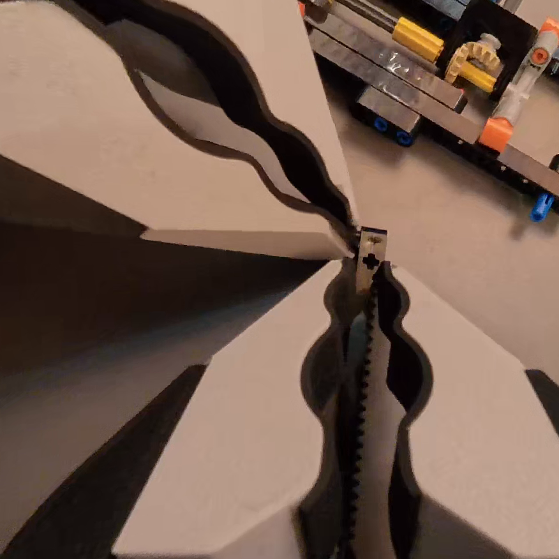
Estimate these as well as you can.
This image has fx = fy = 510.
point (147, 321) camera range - 15.2 cm
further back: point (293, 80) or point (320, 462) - point (293, 80)
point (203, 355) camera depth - 14.9 cm
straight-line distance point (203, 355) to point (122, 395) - 2.3 cm
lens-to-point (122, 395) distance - 14.6 cm
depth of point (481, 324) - 14.9 cm
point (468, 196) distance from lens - 16.2 cm
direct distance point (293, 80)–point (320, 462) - 8.3 cm
